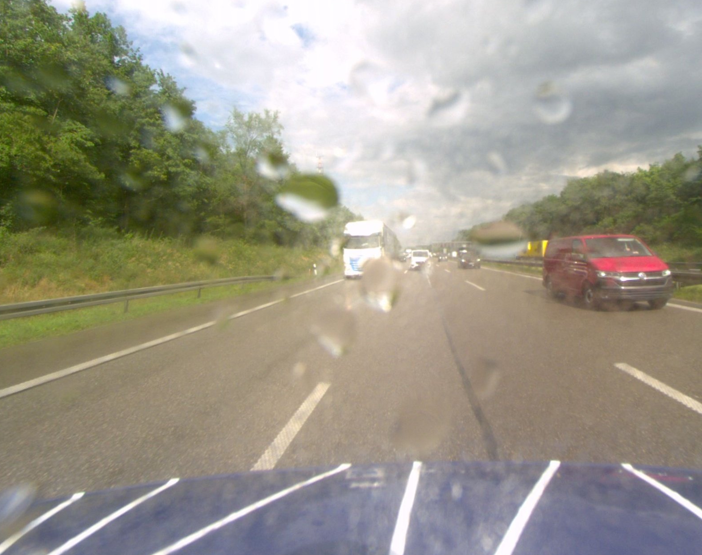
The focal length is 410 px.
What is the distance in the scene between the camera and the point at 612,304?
1078 centimetres

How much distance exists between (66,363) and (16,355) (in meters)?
2.09

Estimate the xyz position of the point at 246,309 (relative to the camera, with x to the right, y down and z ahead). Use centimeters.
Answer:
(-327, 102, 1439)

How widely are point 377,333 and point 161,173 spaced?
18954 millimetres

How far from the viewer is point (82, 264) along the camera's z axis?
17383 millimetres

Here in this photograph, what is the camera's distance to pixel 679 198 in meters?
53.5

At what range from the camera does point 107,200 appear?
75.2 ft

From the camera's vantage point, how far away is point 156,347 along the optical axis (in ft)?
28.9

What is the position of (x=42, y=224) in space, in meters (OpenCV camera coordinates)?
(-13.23, -2.42, 20.50)

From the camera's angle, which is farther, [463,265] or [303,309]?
[463,265]

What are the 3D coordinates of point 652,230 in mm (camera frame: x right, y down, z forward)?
(45977, -7088, 54441)

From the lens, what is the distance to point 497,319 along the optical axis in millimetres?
9443

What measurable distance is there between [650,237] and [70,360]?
68729 millimetres

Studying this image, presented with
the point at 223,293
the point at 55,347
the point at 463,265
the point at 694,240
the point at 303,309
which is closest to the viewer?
the point at 55,347

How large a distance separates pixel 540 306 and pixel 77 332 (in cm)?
1203

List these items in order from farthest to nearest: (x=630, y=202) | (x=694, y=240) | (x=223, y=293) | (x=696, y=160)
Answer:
(x=630, y=202)
(x=696, y=160)
(x=694, y=240)
(x=223, y=293)

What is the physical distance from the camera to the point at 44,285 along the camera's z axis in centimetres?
1524

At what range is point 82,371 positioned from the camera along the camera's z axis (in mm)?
7335

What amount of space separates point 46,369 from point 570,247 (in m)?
12.5

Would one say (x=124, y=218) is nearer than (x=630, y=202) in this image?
Yes

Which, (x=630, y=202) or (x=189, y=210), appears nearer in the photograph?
(x=189, y=210)

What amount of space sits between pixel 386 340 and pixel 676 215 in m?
62.7

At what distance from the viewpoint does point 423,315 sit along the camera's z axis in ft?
35.8
